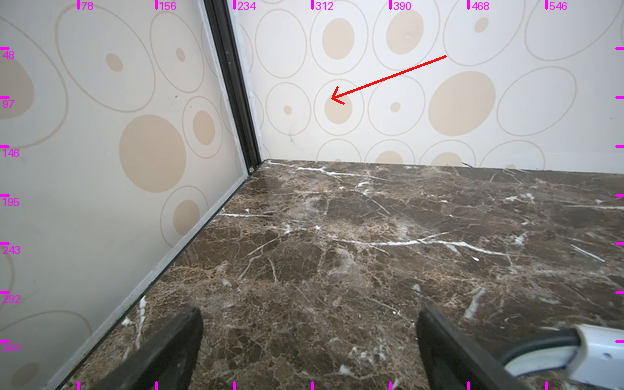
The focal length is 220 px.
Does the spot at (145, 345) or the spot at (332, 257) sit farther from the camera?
The spot at (332, 257)

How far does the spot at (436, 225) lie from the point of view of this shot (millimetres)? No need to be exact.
About 293 mm

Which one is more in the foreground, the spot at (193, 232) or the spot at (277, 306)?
The spot at (277, 306)

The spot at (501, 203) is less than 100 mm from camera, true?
No

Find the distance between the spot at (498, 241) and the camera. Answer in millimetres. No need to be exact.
About 262 mm

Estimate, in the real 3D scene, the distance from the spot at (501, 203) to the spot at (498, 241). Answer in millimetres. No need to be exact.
About 86 mm

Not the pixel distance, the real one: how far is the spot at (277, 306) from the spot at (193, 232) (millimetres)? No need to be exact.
About 245 mm

